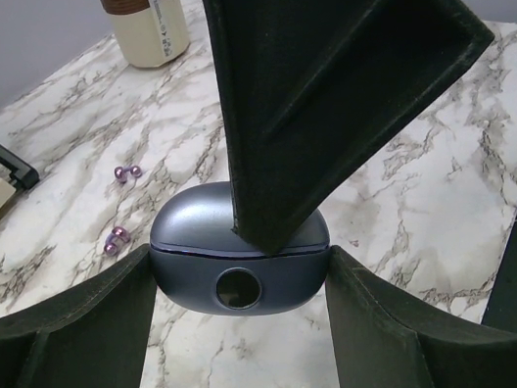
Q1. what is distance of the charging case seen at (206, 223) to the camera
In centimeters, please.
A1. Close to 12.4 centimetres.

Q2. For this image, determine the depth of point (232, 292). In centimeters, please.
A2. Somewhere near 12.6 centimetres.

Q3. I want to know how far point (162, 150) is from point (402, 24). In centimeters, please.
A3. approx 40.4 centimetres

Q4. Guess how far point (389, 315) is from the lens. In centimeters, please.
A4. It's about 8.2 centimetres away.

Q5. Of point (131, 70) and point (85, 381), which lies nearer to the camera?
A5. Point (85, 381).

